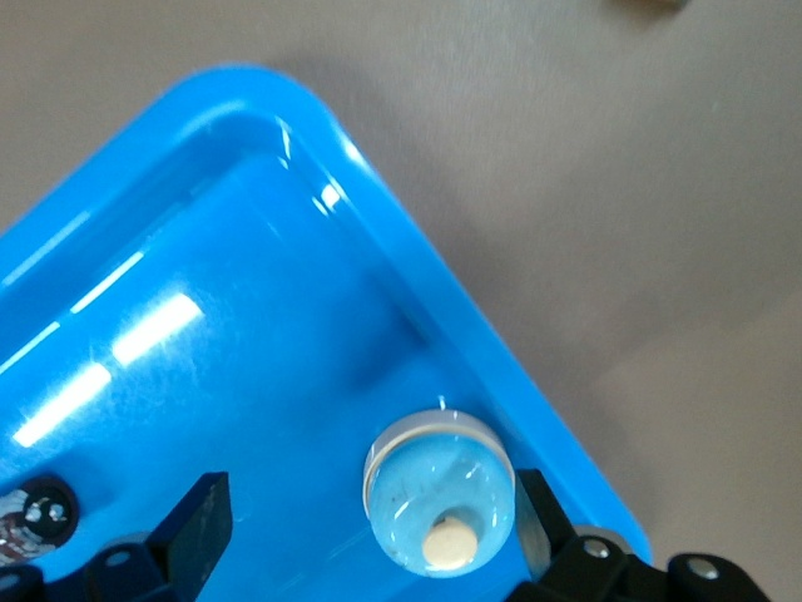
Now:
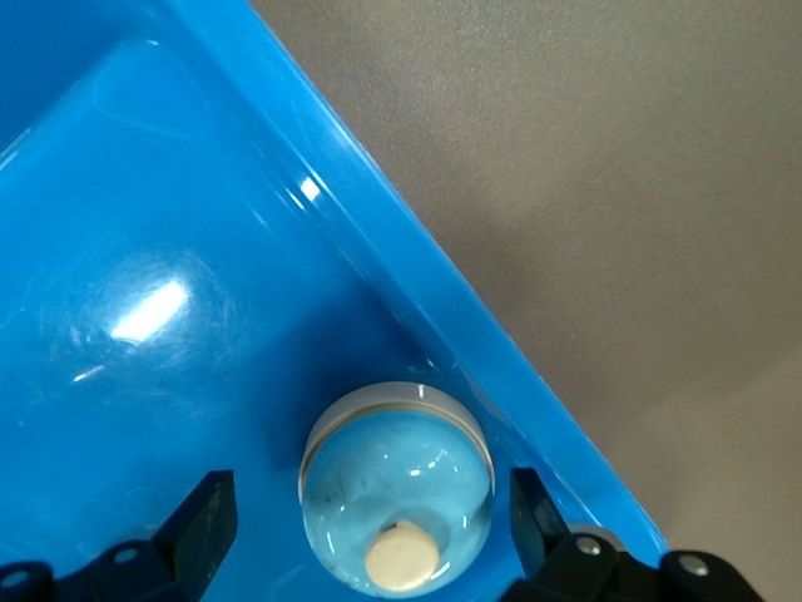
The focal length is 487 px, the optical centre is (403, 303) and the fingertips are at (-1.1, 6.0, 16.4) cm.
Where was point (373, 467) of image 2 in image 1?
[427, 476]
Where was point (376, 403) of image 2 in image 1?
[425, 428]
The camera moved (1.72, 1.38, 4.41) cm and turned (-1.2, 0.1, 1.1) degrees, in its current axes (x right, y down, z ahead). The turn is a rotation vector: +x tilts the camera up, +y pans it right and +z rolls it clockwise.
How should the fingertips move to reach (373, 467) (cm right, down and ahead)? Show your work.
In image 1: (427, 476)
Lens distortion: small
Corrected for the turn = (427, 476) rotated by (1.2, -0.1, -1.1) degrees = (429, 464)
Parallax in x = 429 - 373 = 56 px
Pixels from centre = 429 - 403 = 26 px
Depth = (focal length × move right - pixels from centre × move ahead) / parallax = (487 × 1.72 - 26 × 4.41) / 56 = (837.64 - 114.66) / 56 = 722.98 / 56 = 12.9 cm
Right of the camera = (x - centre x) × depth / focal length = (373 - 403) × 12.9 / 487 = -0.8 cm
Down from the camera = (y - centre y) × depth / focal length = (467 - 303) × 12.9 / 487 = 4.3 cm
From the fingertips = (right, down, depth) - fingertips = (-0.8, 4.3, 12.9) - (-1.1, 6.0, 16.4) = (0.3, -1.7, -3.5) cm
Between the fingers? no
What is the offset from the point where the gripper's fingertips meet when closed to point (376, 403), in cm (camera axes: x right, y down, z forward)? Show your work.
In image 1: (425, 428)
Lens distortion: small
Corrected for the turn = (425, 428) rotated by (1.2, -0.1, -1.1) degrees = (426, 417)
Parallax in x = 426 - 376 = 50 px
Pixels from centre = 426 - 403 = 23 px
Depth = (focal length × move right - pixels from centre × move ahead) / parallax = (487 × 1.72 - 23 × 4.41) / 50 = (837.64 - 101.43) / 50 = 736.21 / 50 = 14.7 cm
Right of the camera = (x - centre x) × depth / focal length = (376 - 403) × 14.7 / 487 = -0.8 cm
Down from the camera = (y - centre y) × depth / focal length = (403 - 303) × 14.7 / 487 = 3.0 cm
From the fingertips = (right, down, depth) - fingertips = (-0.8, 3.0, 14.7) - (-1.1, 6.0, 16.4) = (0.3, -3.0, -1.7) cm
Between the fingers? no
